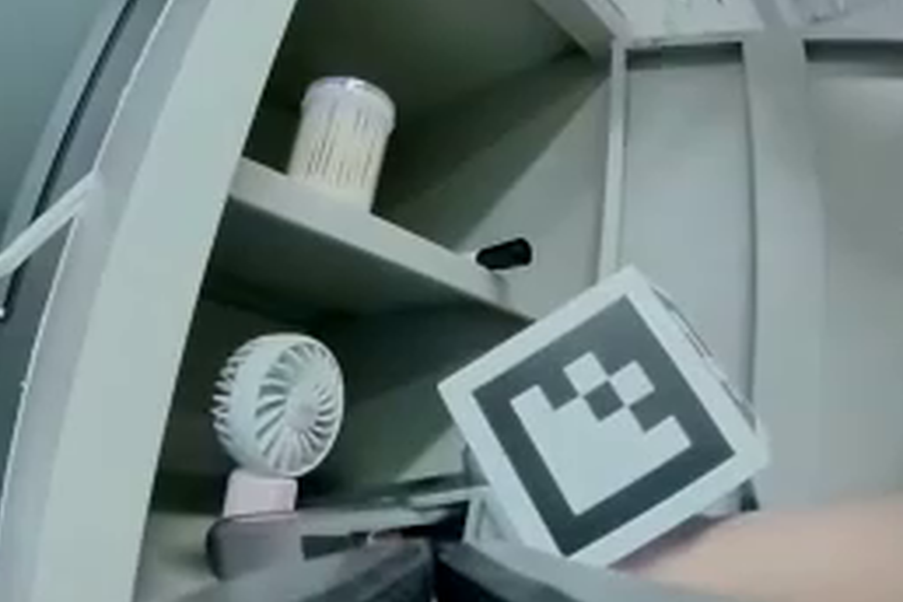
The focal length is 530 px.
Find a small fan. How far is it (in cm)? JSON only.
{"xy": [278, 397], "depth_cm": 19.5}
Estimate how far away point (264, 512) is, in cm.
19.8
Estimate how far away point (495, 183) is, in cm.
47.8
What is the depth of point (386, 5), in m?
0.43
